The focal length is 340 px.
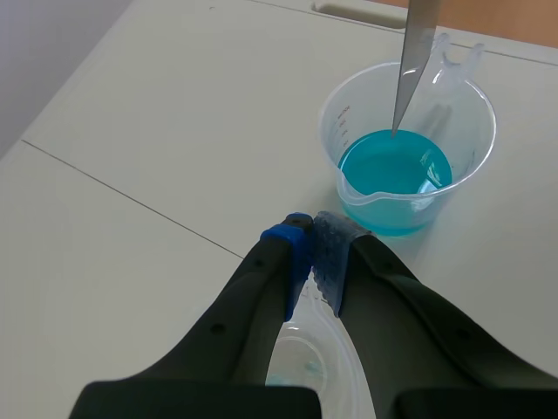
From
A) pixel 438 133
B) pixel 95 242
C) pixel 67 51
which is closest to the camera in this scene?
pixel 438 133

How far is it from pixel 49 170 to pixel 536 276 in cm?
44.3

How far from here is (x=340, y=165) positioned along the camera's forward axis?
25.4 cm

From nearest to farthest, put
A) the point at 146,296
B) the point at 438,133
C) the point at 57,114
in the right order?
the point at 438,133 < the point at 146,296 < the point at 57,114

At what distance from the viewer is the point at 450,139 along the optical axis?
0.816 feet

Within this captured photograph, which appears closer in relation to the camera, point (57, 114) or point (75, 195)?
point (75, 195)

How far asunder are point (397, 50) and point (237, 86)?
0.158 m

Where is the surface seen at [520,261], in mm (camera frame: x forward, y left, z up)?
(231, -162, -31)

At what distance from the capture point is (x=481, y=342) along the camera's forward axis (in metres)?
0.064

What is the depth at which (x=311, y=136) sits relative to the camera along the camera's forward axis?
0.306 metres

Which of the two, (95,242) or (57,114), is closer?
(95,242)

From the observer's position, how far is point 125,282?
11.46 inches

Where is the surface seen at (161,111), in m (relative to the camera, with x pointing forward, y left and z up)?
(0.355, 0.125, 0.109)

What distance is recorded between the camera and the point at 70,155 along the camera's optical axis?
35.9 cm

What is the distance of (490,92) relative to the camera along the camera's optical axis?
0.283 m

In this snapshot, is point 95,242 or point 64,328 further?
point 95,242

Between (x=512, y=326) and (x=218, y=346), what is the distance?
0.742 ft

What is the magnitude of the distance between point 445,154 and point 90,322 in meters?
0.314

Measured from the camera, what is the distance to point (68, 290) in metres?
0.299

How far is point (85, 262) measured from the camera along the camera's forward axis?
1.005 feet

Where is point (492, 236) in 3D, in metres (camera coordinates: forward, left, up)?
(0.241, -0.149, -0.015)

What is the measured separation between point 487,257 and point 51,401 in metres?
0.345

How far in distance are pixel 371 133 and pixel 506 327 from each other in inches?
6.39
